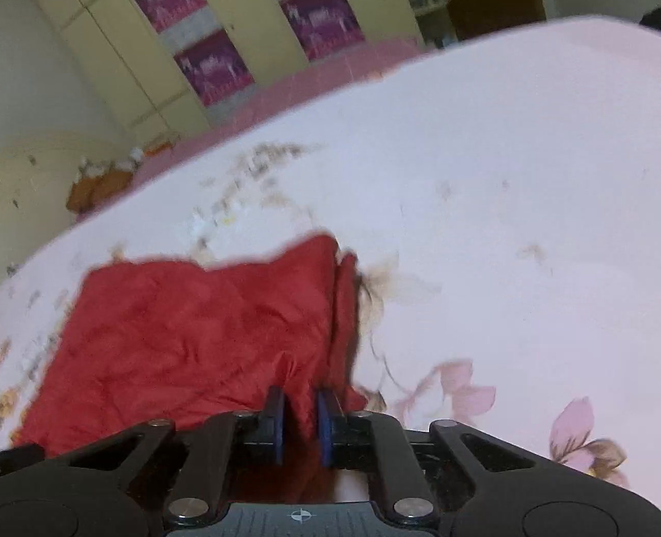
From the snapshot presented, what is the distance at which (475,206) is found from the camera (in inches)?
10.51

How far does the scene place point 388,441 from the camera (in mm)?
82

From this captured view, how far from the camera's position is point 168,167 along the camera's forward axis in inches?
69.05

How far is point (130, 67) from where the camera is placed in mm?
2073

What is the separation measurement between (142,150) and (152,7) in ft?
3.237

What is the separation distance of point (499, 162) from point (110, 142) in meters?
2.530

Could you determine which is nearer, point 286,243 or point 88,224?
point 286,243

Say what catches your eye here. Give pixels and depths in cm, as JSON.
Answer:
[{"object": "red jacket", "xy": [198, 329], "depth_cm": 17.2}]

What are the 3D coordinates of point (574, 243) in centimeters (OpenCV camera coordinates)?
(15.4, -1.9, 20.9)

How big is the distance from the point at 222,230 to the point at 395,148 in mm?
196

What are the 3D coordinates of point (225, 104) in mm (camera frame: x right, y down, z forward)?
(-680, -1113, 2357)

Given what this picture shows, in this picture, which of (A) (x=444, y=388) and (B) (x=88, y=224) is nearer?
(A) (x=444, y=388)

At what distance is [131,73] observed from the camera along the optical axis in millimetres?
2100

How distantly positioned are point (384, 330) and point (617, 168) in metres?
0.230

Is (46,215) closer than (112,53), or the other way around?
(46,215)

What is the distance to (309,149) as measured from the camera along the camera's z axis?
0.446 meters

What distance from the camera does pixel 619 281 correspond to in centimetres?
17.7

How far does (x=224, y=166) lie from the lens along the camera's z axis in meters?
0.530
